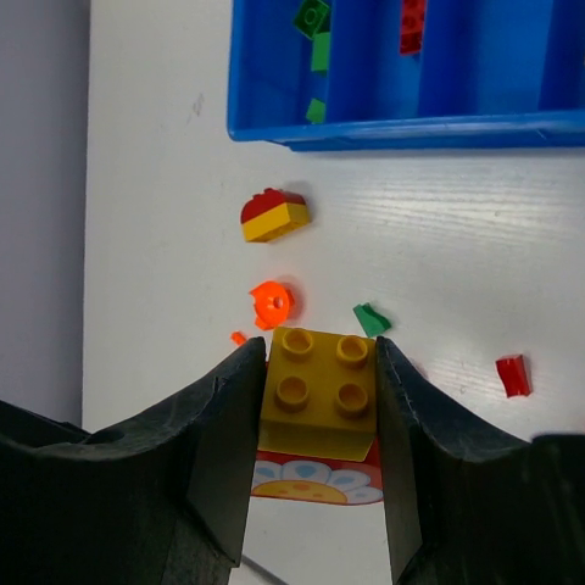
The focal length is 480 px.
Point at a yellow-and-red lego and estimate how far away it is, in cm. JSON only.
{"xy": [273, 213], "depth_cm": 46.7}
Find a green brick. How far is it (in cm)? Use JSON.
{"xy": [319, 63], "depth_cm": 41.7}
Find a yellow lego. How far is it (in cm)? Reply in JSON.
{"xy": [319, 389], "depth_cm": 12.8}
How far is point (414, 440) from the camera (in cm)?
7.3
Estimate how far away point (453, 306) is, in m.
0.402
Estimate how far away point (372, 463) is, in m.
0.141
